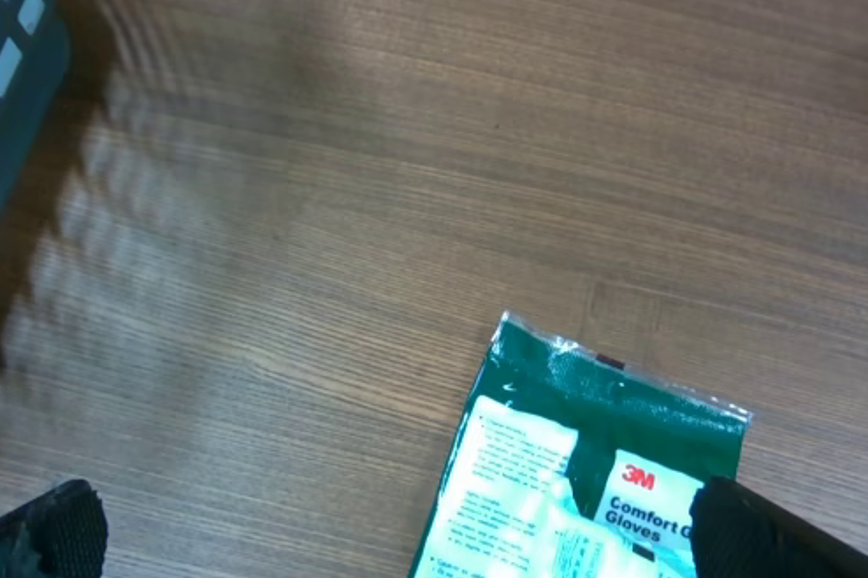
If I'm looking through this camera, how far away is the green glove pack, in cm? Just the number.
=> 27.4
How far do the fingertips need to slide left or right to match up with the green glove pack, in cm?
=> right 9.0
